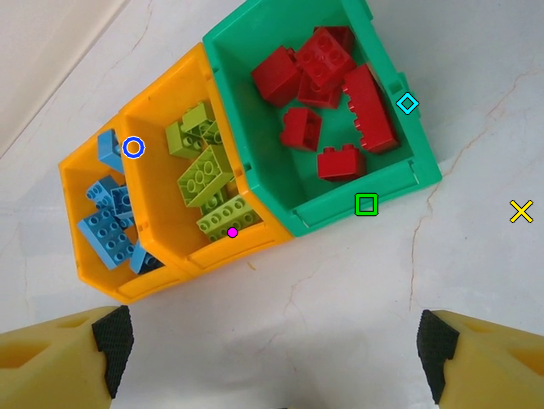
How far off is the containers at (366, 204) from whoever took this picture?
24.8cm

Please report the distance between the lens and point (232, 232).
33.6cm

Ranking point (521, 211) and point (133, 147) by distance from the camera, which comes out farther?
Point (133, 147)

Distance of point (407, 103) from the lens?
19.8cm

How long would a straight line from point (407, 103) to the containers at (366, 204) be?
7.9cm

